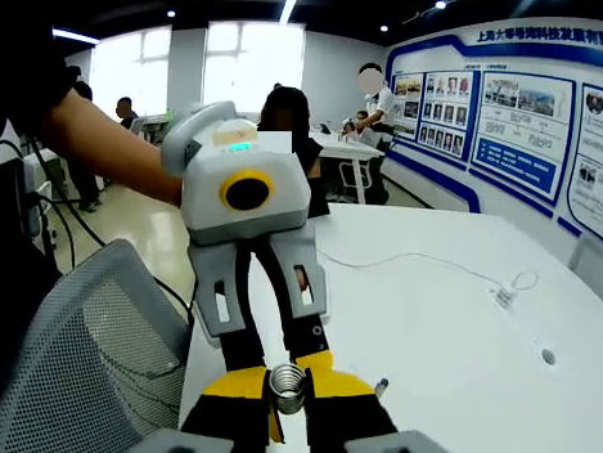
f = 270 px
What depth does the camera see the surface at (x=360, y=148) at?
A: 1.21 meters
B: 2.26 meters
Answer: B
Depth to the surface at (x=432, y=46), please.
A: 4.79 meters
B: 1.61 meters
C: 2.78 meters
Answer: C
What depth would a depth sensor at the camera report for the surface at (x=340, y=287)?
A: 0.22 meters
B: 0.47 meters
Answer: B
So how far away from us is the surface at (x=448, y=89) in this picture?
A: 1.62 meters
B: 7.25 meters
C: 4.40 meters
D: 2.67 meters
Answer: D
How far is the surface at (x=122, y=41) from where the picture was taken?
A: 3.18 meters
B: 9.43 meters
C: 6.56 meters
D: 4.56 meters
Answer: A
What depth does the camera see the surface at (x=89, y=245) at?
A: 1.17 meters
B: 1.83 meters
C: 2.86 meters
D: 0.75 meters
Answer: B
In this picture, how far from the camera is the surface at (x=415, y=291)?
A: 0.47 meters
B: 1.38 meters
C: 0.81 meters
Answer: A
